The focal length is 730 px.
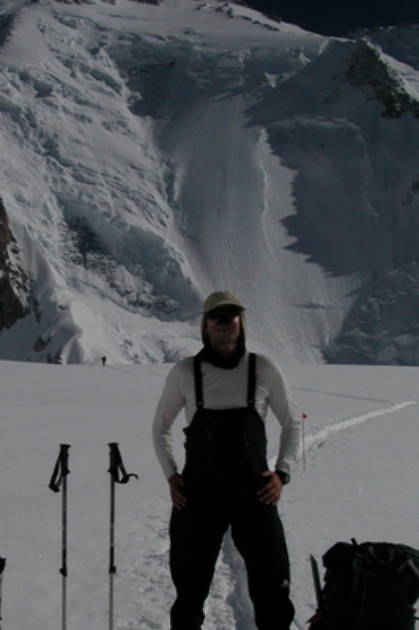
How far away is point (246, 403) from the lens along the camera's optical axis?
3.99m

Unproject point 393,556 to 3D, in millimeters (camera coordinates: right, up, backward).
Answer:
(990, -1328, -3968)

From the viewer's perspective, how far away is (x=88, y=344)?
252 feet

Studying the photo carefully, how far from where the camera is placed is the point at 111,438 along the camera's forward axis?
45.2ft

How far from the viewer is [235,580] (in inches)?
239

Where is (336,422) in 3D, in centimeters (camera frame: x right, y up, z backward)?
(289, -256, -1702)

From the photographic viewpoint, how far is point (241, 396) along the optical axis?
4.00 meters

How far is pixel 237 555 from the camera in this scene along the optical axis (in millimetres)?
6794

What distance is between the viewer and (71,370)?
1244 inches

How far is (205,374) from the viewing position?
13.3ft

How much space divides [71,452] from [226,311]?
8.57 metres

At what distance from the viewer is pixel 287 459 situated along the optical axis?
4.20 metres

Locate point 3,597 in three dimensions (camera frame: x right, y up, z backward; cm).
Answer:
(-156, -216, -527)
